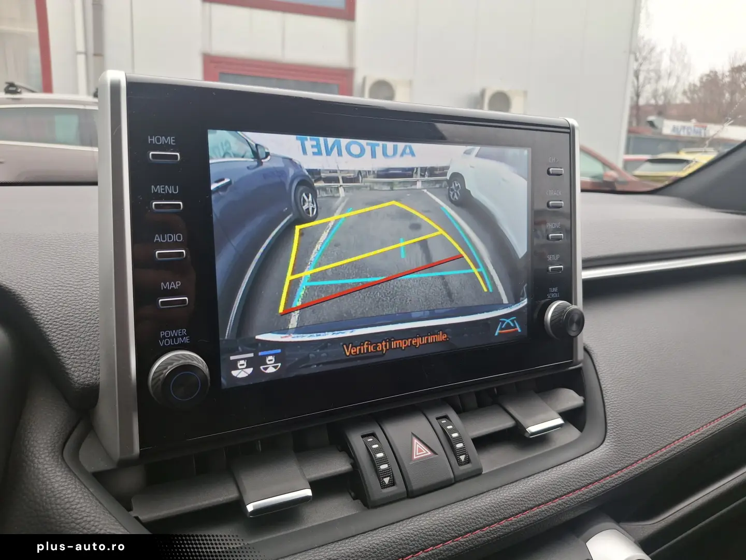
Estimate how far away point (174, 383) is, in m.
0.197
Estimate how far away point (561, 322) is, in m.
0.301
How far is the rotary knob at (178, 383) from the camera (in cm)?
20.3
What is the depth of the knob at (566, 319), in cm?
30.8
